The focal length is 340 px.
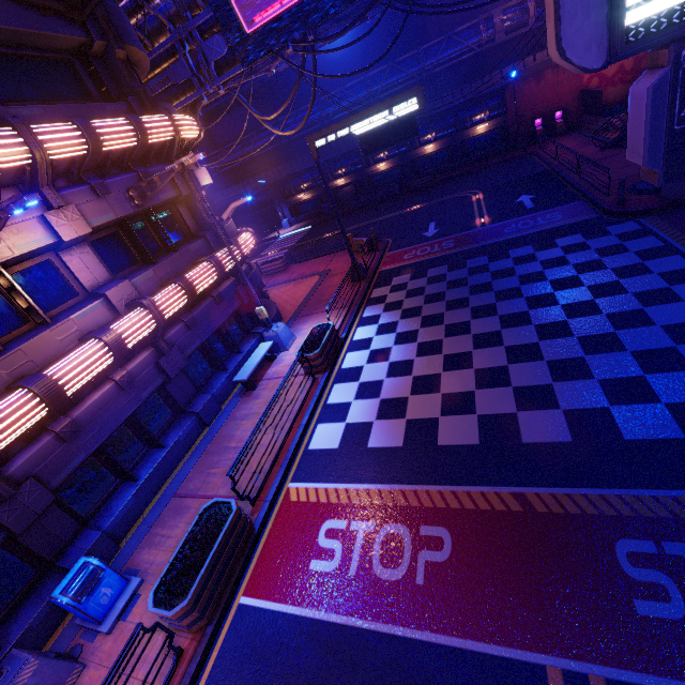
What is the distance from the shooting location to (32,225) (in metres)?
8.39

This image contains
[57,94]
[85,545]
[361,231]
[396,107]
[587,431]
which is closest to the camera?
[587,431]

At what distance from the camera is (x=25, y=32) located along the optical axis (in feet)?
29.4

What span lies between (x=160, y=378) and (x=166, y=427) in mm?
1777

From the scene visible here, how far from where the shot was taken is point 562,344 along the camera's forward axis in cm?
956

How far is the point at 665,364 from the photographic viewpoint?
7.86m

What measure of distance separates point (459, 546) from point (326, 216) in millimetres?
38204

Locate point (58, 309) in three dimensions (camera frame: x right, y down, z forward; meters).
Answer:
(-7.53, -0.87, 9.08)

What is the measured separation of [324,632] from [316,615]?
12.2 inches

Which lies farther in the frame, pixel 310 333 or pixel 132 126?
pixel 310 333

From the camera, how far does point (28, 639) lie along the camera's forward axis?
7195 millimetres

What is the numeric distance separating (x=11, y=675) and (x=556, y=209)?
78.9ft

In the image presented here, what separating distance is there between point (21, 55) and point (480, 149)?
3552 cm

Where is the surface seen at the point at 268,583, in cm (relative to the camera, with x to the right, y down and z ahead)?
(-152, 492, 698)

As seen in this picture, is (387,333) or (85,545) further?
(387,333)

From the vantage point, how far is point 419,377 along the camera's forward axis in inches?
417

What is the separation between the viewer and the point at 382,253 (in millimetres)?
21422

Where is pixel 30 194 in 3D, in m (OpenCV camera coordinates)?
(-5.16, -2.45, 5.66)

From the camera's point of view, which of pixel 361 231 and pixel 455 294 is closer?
pixel 455 294

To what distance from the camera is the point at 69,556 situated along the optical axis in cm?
820

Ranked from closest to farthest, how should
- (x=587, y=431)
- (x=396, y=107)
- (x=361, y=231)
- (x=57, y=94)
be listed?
(x=587, y=431) < (x=57, y=94) < (x=396, y=107) < (x=361, y=231)

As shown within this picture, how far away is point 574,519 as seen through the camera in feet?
19.6

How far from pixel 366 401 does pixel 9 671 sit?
896cm
